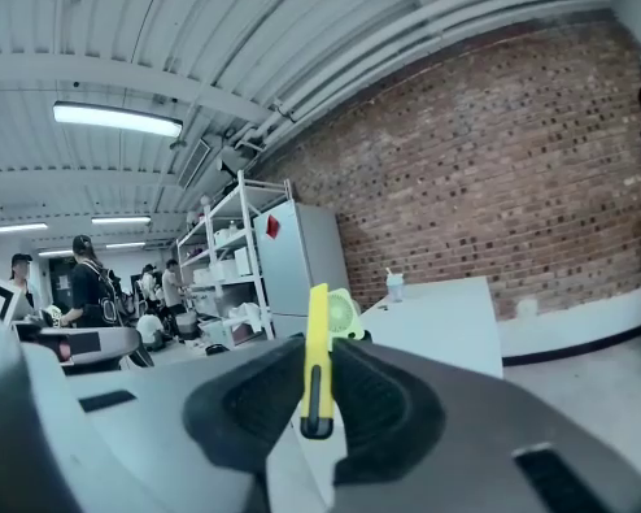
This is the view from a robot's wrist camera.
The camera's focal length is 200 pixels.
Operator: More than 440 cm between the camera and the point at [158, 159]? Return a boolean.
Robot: False
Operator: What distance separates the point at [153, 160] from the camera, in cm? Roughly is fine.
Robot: 215 cm
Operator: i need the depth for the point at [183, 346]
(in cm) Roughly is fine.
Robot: 296 cm
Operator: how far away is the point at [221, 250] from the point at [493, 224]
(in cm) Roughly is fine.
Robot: 280 cm
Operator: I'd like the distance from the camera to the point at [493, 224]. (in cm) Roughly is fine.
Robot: 108 cm
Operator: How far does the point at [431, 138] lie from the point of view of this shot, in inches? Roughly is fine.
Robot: 49 in
